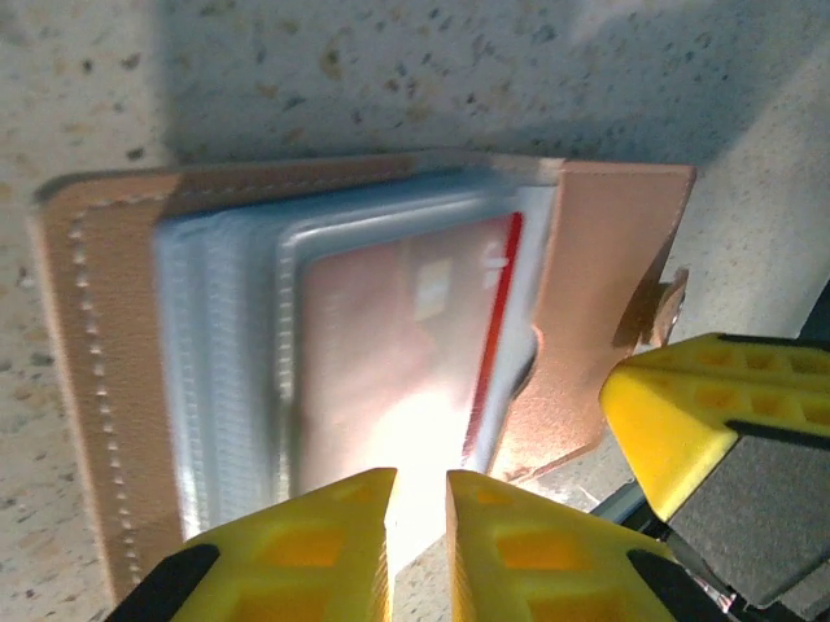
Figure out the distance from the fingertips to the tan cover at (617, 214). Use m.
0.088

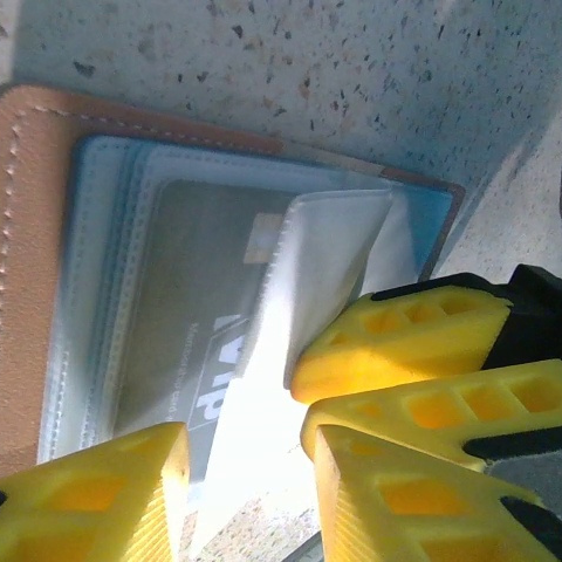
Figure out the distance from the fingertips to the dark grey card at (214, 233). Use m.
0.044

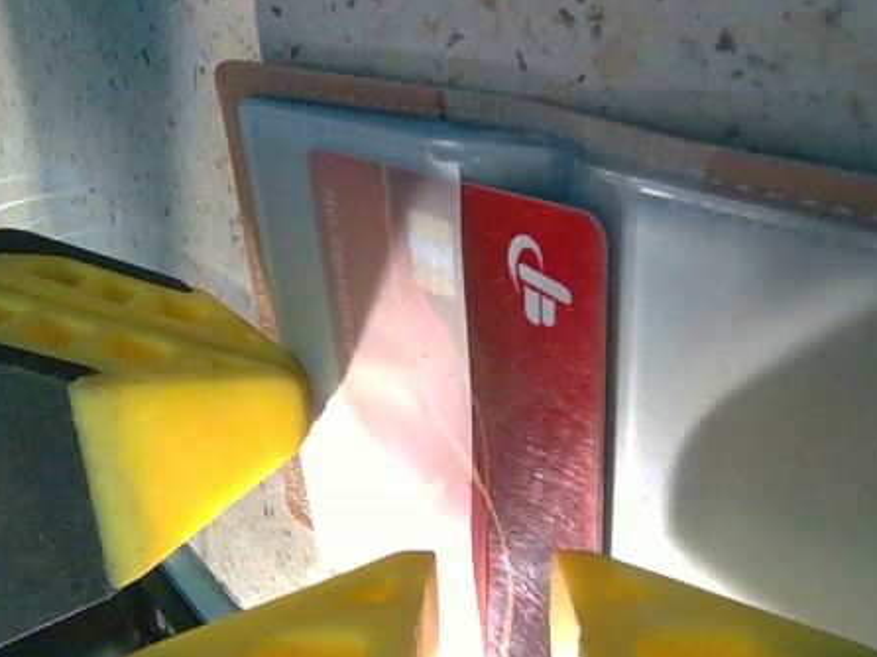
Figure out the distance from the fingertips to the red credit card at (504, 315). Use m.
0.033

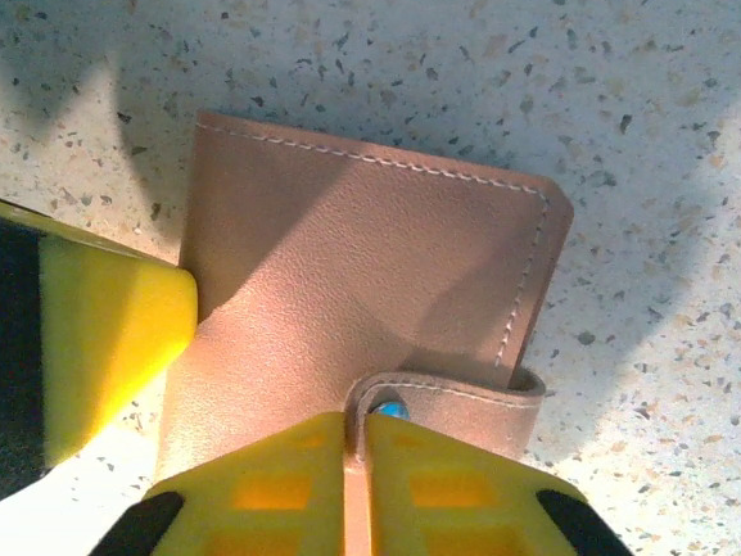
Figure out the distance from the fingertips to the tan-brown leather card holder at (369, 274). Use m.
0.031

